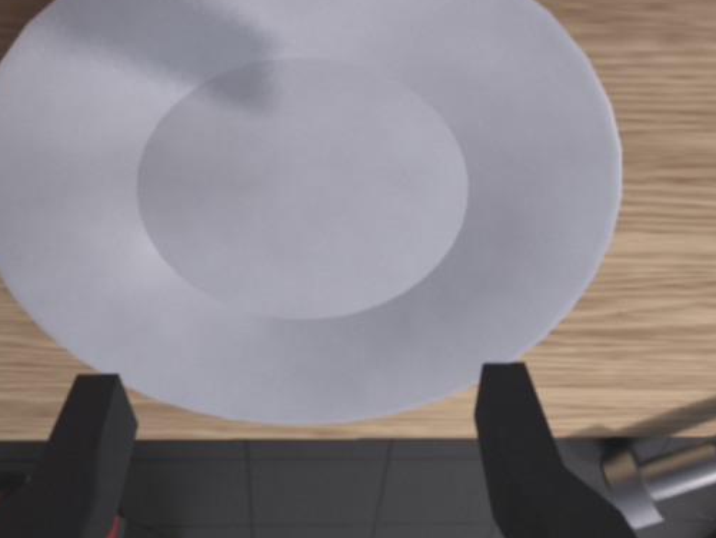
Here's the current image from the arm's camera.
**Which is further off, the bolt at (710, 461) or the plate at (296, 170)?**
The bolt.

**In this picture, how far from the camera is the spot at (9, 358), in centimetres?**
22.9 centimetres.

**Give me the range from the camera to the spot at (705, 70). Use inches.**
6.7 inches.

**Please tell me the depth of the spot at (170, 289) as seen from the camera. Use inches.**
8.0 inches.

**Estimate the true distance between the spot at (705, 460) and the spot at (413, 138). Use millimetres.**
184 millimetres.

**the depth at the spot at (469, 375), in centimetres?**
21.8 centimetres.

